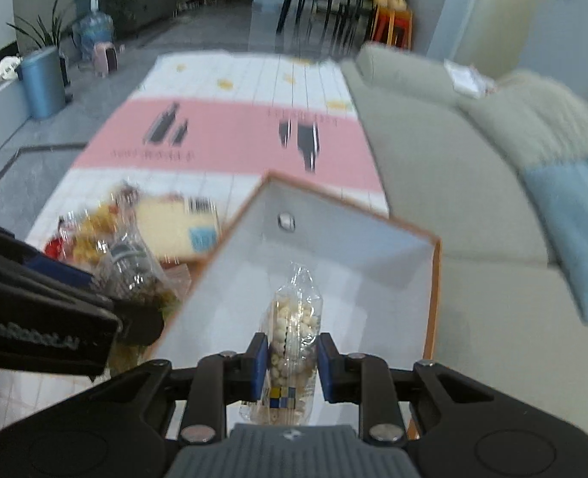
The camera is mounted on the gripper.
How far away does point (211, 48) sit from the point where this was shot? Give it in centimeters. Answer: about 219.9 centimeters
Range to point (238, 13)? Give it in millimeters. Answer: about 3391 millimeters
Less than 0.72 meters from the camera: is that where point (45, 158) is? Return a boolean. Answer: false
